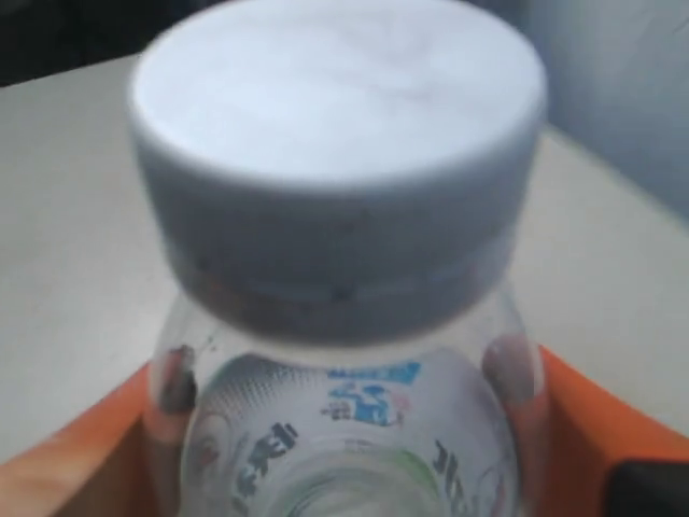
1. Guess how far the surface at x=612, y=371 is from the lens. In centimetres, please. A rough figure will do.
It's 35 cm away.
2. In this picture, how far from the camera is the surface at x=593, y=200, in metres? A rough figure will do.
The surface at x=593, y=200 sits about 0.47 m away.
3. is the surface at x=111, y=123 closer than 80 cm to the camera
yes
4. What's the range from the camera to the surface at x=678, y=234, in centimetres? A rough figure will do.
44 cm or so.
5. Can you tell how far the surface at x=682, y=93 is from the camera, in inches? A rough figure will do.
Somewhere near 19 in.
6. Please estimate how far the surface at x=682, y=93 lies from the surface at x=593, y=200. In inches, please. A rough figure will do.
They're about 5 in apart.
